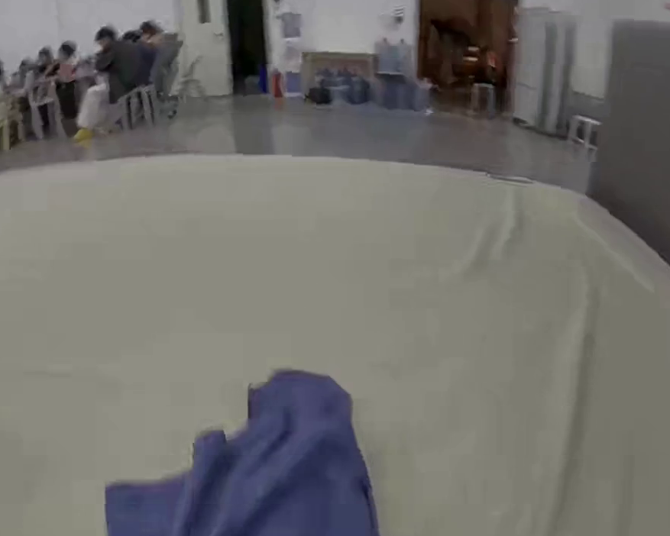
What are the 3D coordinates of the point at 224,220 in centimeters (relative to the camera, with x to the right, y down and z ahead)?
(-18.4, -8.4, 72.0)

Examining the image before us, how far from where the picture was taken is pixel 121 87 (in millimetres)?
3935

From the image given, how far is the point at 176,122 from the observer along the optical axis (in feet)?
15.374

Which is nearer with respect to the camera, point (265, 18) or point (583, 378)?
point (583, 378)

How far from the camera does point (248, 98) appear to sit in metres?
6.289

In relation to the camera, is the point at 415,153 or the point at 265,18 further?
the point at 265,18

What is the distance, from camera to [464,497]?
0.967 ft

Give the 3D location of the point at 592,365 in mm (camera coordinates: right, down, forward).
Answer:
(307, 96, 453)

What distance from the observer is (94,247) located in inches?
24.57

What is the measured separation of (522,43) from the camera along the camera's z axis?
18.865 feet

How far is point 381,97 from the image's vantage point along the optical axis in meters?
5.778

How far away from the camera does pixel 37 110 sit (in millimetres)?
4228

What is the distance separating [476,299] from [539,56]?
6.318 metres

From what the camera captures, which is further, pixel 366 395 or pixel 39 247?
pixel 39 247

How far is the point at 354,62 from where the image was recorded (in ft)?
19.165

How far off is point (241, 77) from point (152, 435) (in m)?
7.032

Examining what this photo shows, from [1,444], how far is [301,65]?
642.2 centimetres

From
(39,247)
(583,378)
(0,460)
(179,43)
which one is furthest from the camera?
(179,43)

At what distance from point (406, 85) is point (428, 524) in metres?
6.095

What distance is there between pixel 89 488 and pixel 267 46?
6861mm

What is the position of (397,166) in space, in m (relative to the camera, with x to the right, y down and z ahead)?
(0.161, -0.257, 1.087)

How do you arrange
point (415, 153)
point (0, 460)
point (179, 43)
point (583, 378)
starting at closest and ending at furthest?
point (0, 460) < point (583, 378) < point (415, 153) < point (179, 43)

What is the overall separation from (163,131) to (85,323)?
4.360 meters
